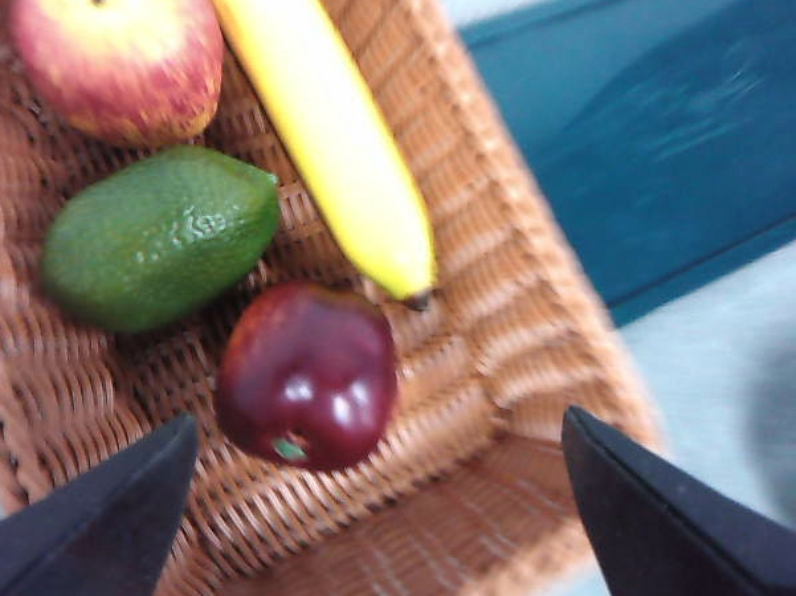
Left or right: where is the plum located at column 307, row 376 relative to the jaws? left
With a tolerance of 1.2 inches, is the gripper pointed at the green oval fruit located at column 162, row 236? Write 1 for yes and 0 for no. 0
9.2 inches forward along the gripper axis — would that still leave it short of the banana located at column 326, row 123? Write 1 for yes and 0 for no. 0
in gripper frame, up/down to the banana located at column 326, row 123 in inches? up 2
In the end effector's frame, what displacement reaches the red-orange apple located at column 114, row 44 in inches? left 3, up 3, forward 4
From the wrist camera view, is the banana located at column 326, row 123 on the gripper's left side? Write 1 for yes and 0 for no. 1
